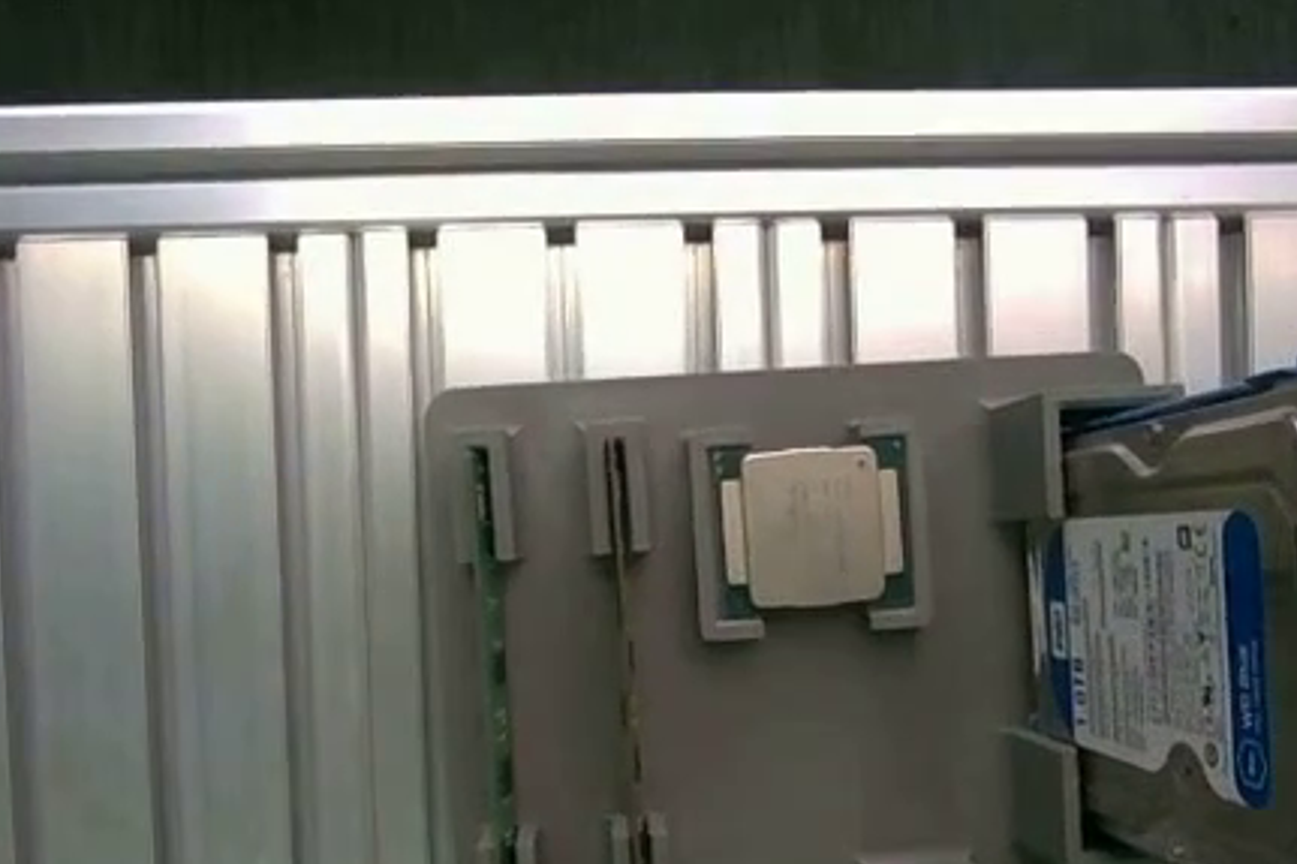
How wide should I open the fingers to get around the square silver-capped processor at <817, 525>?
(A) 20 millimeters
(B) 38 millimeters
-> (B)
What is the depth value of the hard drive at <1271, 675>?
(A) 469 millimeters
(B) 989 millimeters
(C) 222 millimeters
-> (C)
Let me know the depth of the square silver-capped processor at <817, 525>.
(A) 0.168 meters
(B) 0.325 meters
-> (B)
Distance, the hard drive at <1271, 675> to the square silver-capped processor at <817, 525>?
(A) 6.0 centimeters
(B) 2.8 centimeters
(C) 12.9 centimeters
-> (C)
